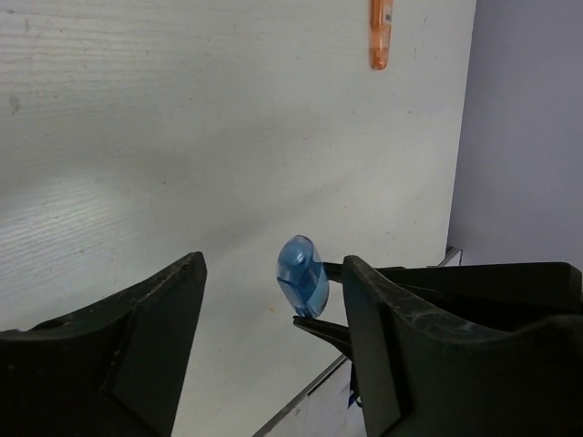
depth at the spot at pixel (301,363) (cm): 41.7
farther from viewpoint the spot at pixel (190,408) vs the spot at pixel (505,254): spot at pixel (505,254)
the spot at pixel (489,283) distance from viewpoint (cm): 16.8
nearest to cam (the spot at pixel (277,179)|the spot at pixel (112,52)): spot at pixel (112,52)
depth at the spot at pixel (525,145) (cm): 59.9
